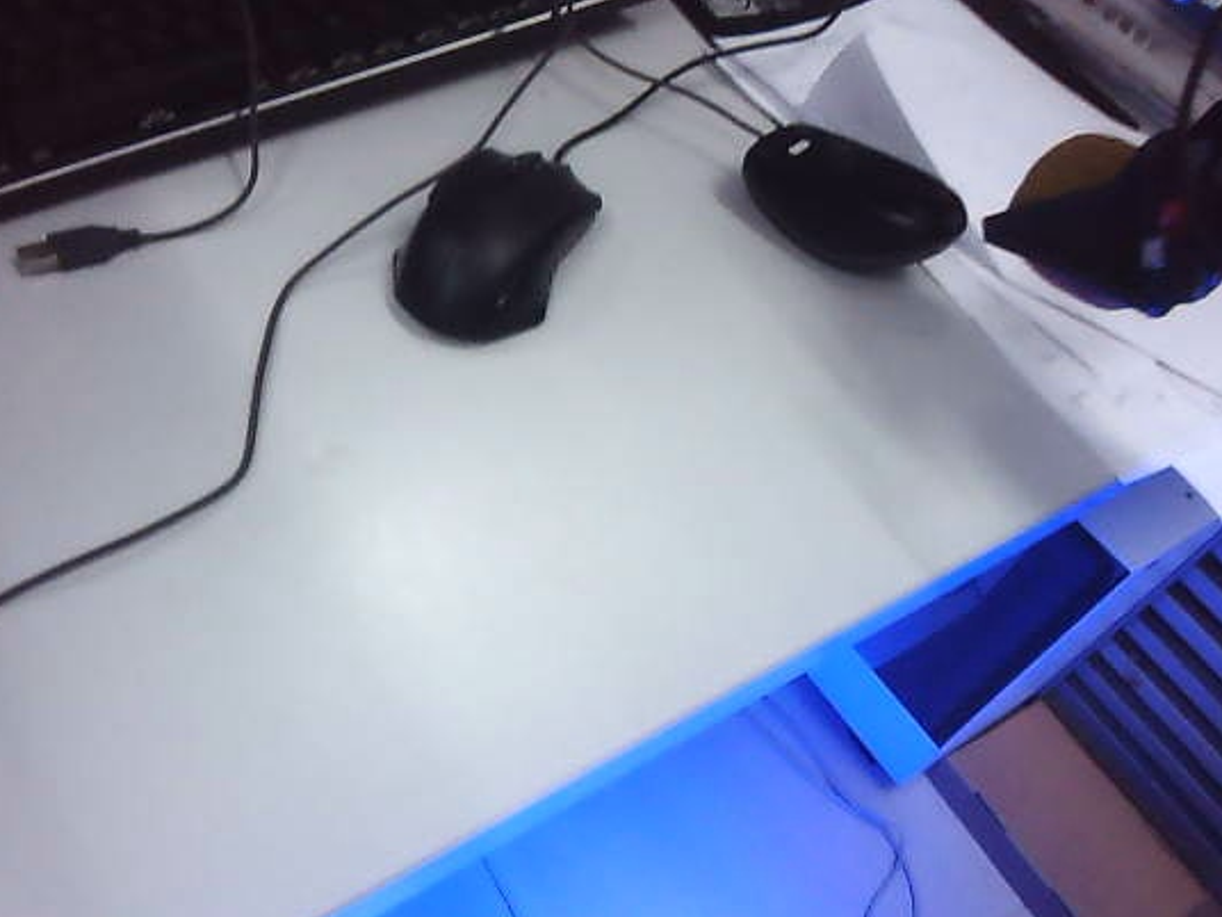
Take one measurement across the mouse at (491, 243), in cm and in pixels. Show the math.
Physical size ≈ 5.7 cm
Endpoints: (425, 209), (552, 275)
Apparent size = √((552 − 425)² + (275 − 209)²) = 143 px
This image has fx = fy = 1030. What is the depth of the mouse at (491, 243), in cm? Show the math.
Distance from the camera = focal length × physical size ÷ apparent size = 1030 × 5.7 ÷ 143 = 41.1 cm
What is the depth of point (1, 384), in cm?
36.4
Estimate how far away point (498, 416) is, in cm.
40.0
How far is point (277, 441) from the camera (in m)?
0.373
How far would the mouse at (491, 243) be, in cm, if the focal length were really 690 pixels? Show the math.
Distance from the camera = focal length × physical size ÷ apparent size = 690 × 5.7 ÷ 143 = 27.5 cm
